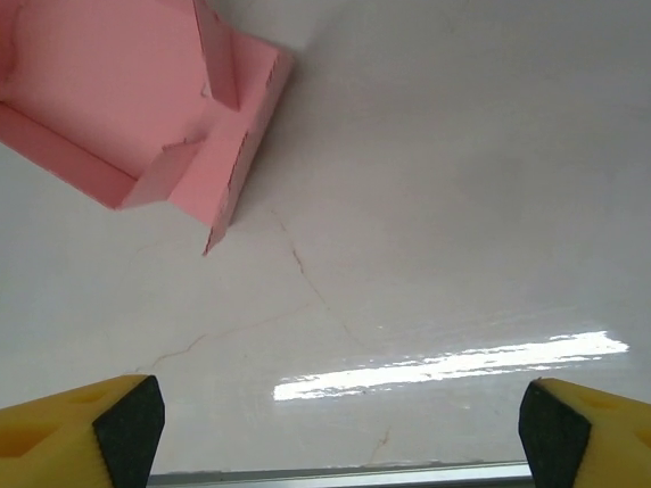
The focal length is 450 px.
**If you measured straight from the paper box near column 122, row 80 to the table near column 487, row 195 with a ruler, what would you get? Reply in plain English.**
They're about 21.1 cm apart.

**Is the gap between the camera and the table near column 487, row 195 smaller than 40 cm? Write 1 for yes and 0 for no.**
1

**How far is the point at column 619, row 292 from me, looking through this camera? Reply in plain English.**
Roughly 18.7 cm.

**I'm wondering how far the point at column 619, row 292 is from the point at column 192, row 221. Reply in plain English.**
21.5 cm or so.

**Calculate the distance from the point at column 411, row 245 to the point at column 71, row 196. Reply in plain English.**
Approximately 21.5 cm.

